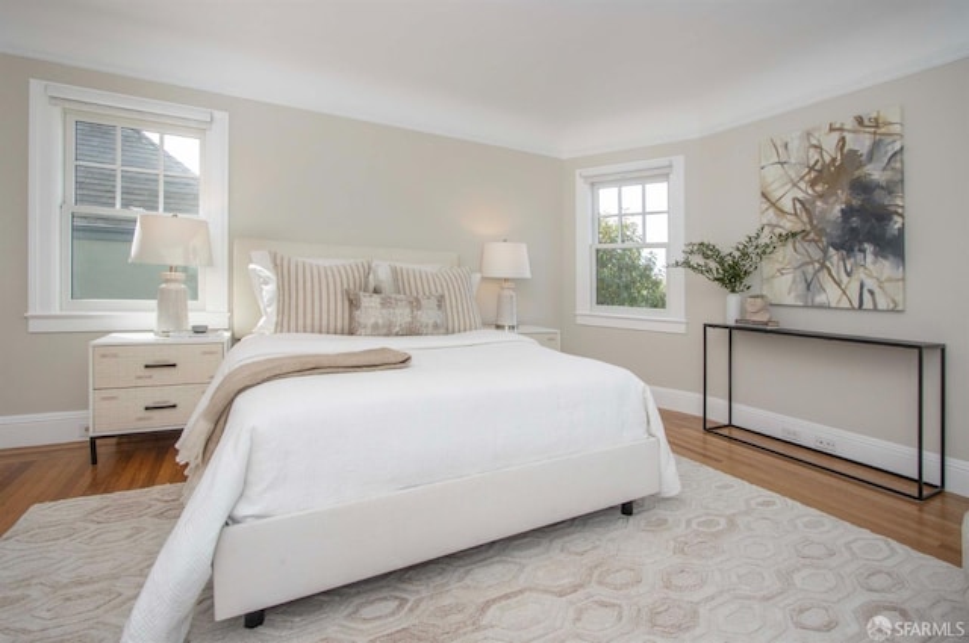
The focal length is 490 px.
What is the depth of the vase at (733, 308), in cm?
331.6
